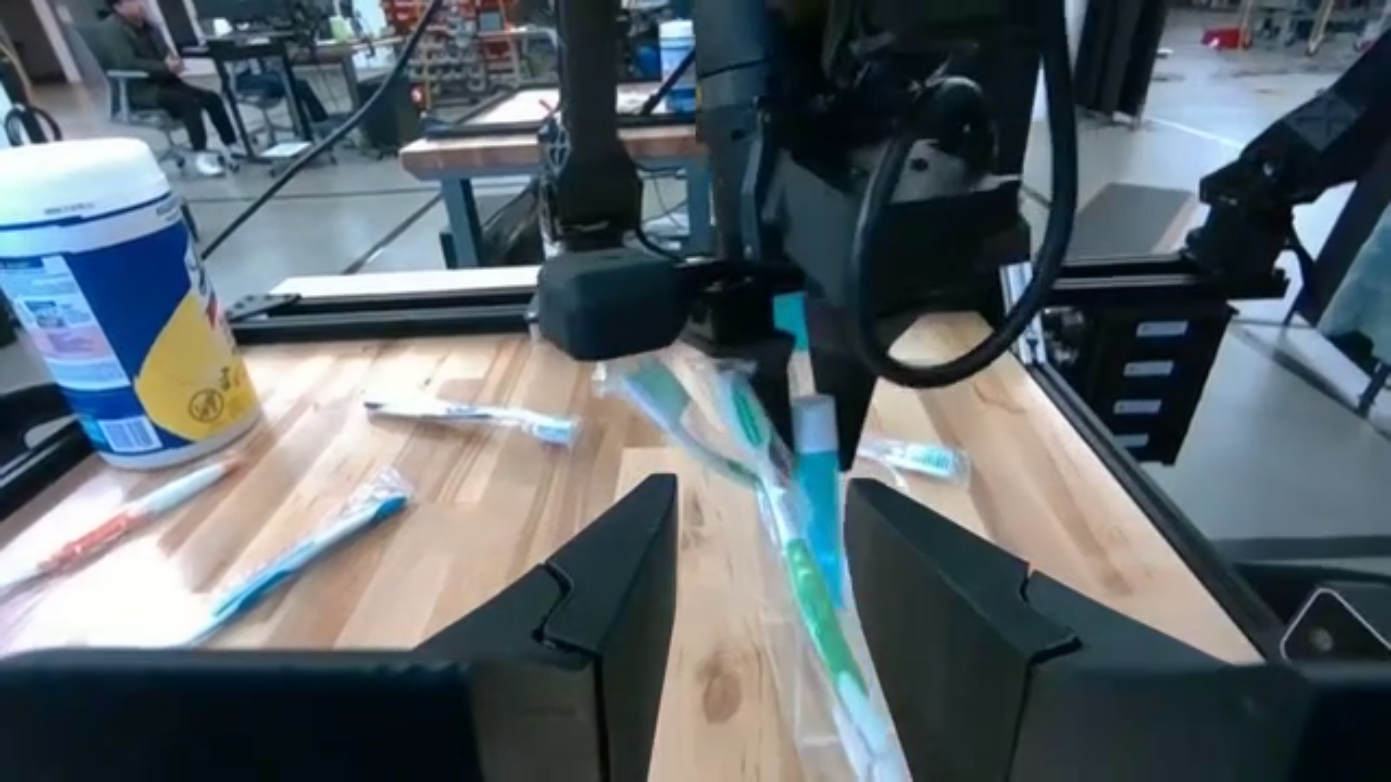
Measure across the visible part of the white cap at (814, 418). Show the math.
Physical span ≈ 2.2 cm
Endpoints: (812, 396), (817, 452)
Apparent span = √((817 - 812)² + (452 - 396)²) = 56 px
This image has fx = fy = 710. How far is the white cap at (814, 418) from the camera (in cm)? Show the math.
Distance = focal length · physical span / apparent span = 710 · 2.2 / 56 = 27.9 cm
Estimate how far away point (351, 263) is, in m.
3.361
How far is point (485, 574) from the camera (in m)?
0.397
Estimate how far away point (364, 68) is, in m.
5.022
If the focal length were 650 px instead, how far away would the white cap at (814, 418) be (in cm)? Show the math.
Distance = focal length · physical span / apparent span = 650 · 2.2 / 56 = 25.5 cm
